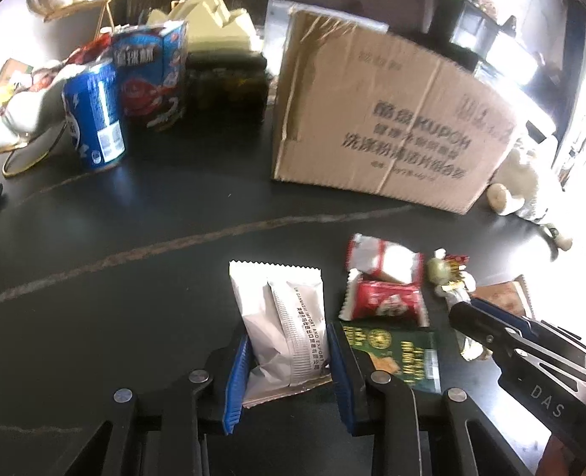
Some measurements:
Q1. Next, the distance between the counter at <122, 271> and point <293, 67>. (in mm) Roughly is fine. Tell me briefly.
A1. Roughly 185 mm.

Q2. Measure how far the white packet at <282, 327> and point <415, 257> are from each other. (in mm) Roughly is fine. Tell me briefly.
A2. I get 146 mm.

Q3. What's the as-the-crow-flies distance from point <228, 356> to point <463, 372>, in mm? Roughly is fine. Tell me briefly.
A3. It comes to 177 mm.

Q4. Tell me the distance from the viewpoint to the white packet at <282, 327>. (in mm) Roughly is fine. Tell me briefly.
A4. Around 105 mm.

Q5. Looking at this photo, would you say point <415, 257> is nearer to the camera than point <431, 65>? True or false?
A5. false

